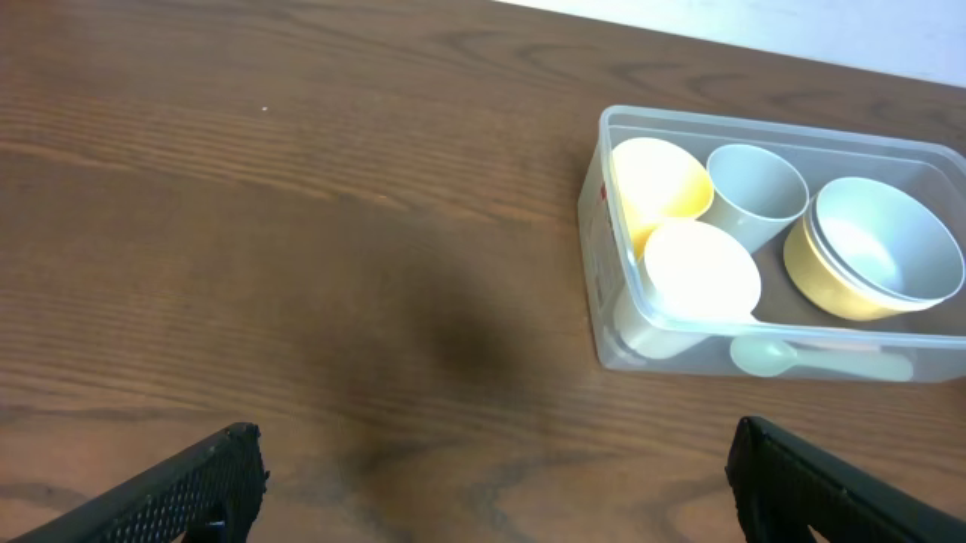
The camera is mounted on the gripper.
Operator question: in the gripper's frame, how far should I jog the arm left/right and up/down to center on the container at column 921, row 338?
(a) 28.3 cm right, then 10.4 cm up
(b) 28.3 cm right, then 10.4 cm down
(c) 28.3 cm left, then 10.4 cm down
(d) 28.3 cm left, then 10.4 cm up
(b) 28.3 cm right, then 10.4 cm down
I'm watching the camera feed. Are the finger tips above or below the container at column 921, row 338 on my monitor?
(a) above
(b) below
(b) below
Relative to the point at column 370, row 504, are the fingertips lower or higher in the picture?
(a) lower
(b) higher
(b) higher
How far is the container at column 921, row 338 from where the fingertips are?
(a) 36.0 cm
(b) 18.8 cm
(a) 36.0 cm
